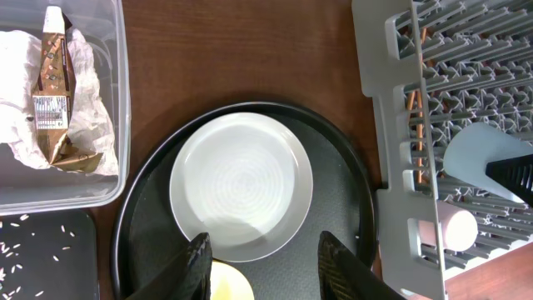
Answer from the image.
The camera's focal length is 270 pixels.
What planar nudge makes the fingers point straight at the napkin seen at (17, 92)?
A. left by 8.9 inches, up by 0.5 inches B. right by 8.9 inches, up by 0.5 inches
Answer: A.
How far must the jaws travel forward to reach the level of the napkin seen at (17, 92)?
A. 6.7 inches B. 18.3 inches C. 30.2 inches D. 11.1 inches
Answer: A.
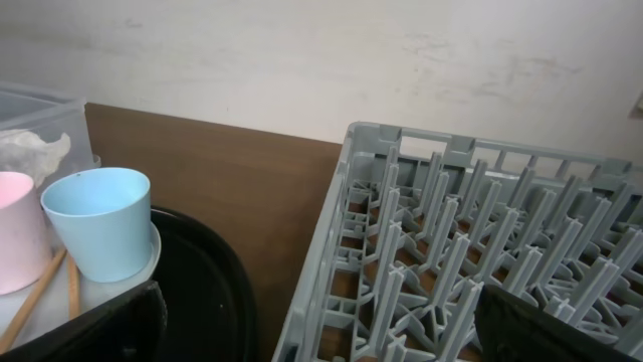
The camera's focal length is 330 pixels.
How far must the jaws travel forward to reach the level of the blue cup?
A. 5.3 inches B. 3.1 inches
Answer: A.
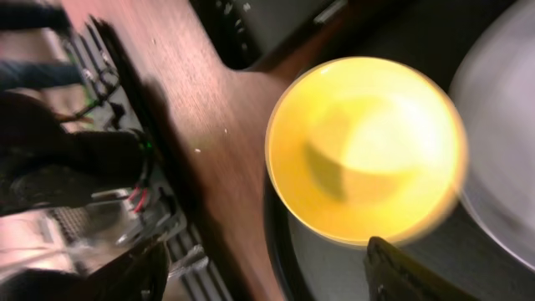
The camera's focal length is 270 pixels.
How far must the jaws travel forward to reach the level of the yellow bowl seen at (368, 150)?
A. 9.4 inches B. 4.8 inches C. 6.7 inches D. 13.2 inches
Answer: B.
